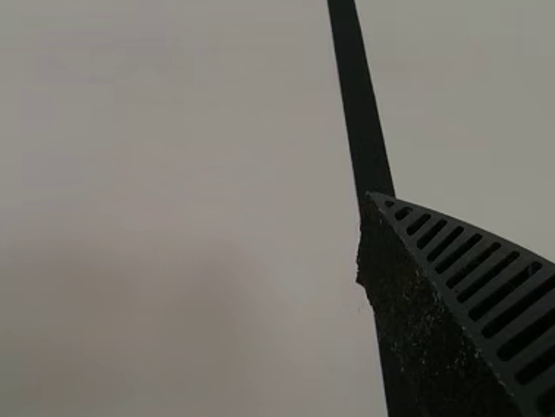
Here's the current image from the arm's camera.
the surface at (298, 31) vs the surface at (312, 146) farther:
the surface at (298, 31)
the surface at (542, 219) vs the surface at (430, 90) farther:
the surface at (430, 90)
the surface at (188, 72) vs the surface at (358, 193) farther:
the surface at (188, 72)
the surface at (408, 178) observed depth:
39.4 centimetres
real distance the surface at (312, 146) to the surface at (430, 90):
11.4 centimetres
